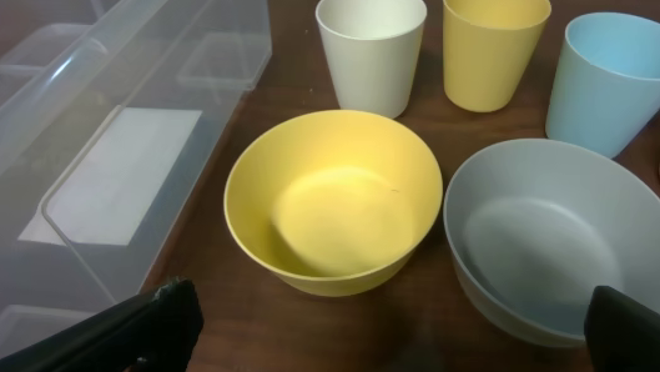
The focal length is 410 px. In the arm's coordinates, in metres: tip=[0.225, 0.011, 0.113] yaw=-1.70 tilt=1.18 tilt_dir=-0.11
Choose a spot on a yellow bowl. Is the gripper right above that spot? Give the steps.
Yellow bowl: at (330, 199)
Spot straight below the gripper: below the image
Error right in the image ≈ -0.043 m
Error up in the image ≈ 0.133 m
Image right, in the arm's axes = (cos(yaw), sin(yaw)) = (cos(-1.70), sin(-1.70)) = (-0.129, -0.992)
Image up, in the arm's axes = (-sin(yaw), cos(yaw)) = (0.992, -0.129)
Move = error right × image right + error up × image up = -0.043 × (-0.129, -0.992) + 0.133 × (0.992, -0.129) = (0.137, 0.025) m
Target = tip + move = (0.225, 0.011) + (0.137, 0.025) = (0.362, 0.036) m
Length of the move = √(0.137² + 0.025²) = 0.139 m
Lined up (within 0.02 m)? 0.139 ≥ 0.02, so no
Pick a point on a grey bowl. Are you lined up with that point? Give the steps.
Grey bowl: at (563, 236)
Spot straight below the gripper: below the image
Error right in the image ≈ 0.106 m
Error up in the image ≈ 0.106 m
Image right, in the arm's axes = (cos(yaw), sin(yaw)) = (cos(-1.70), sin(-1.70)) = (-0.129, -0.992)
Image up, in the arm's axes = (-sin(yaw), cos(yaw)) = (0.992, -0.129)
Move = error right × image right + error up × image up = 0.106 × (-0.129, -0.992) + 0.106 × (0.992, -0.129) = (0.091, -0.119) m
Target = tip + move = (0.225, 0.011) + (0.091, -0.119) = (0.316, -0.108) m
Length of the move = √(0.091² + (-0.119)²) = 0.150 m
Lined up (within 0.02 m)? 0.150 ≥ 0.02, so no
